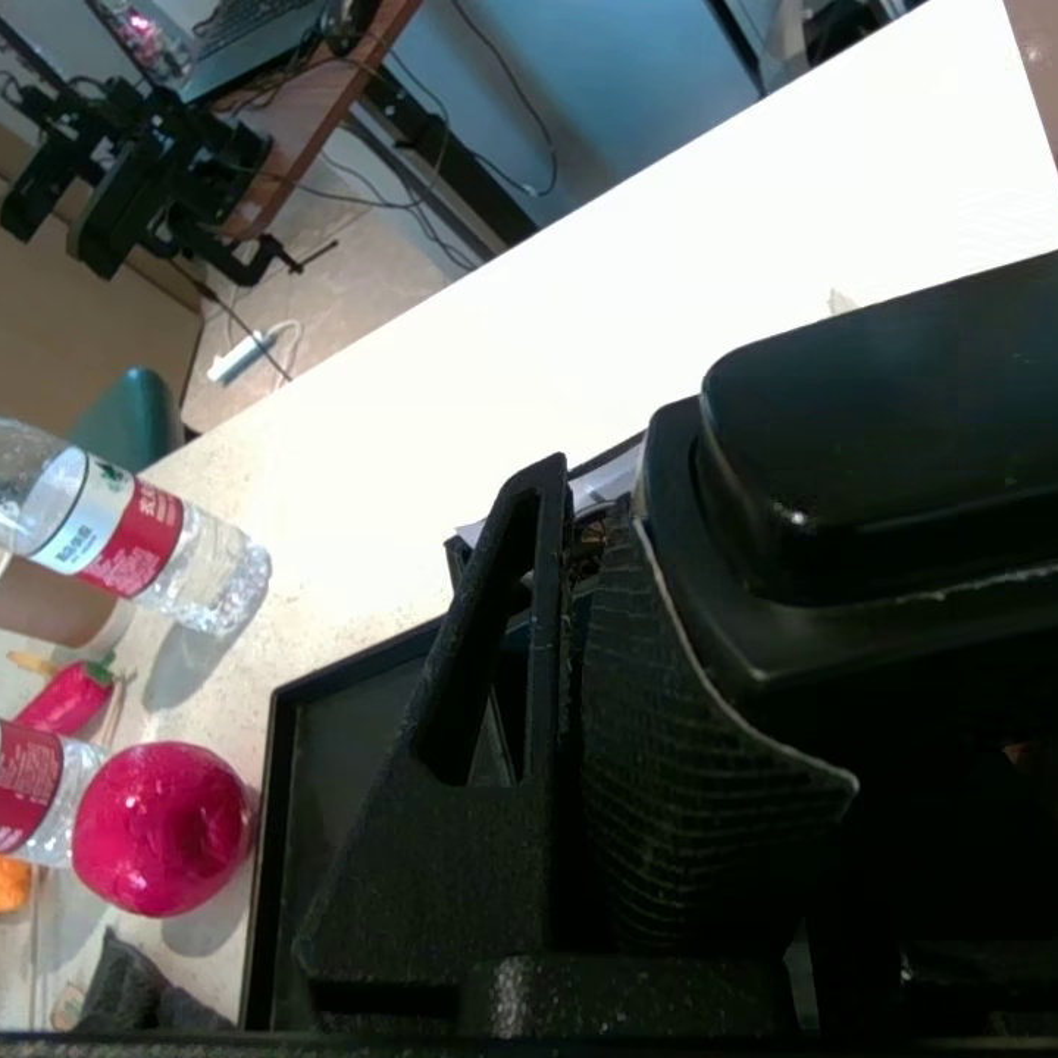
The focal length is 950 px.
Would turning the camera left swing it toward or away from the paper cup?
=> Toward
With 12 o'clock as straight ahead, which is closer to the direction of the red fruit seen at [159, 828] for a viewer in front of the camera looking back at it: 3 o'clock or 9 o'clock?
=> 3 o'clock
Would the horizontal pixel coordinate of the centre be larger than that of the red fruit seen at [159, 828]?
=> Yes
If a grasp were aimed at the exact centre of this view, on which side of the paper cup would the gripper close, right or left?
=> Right
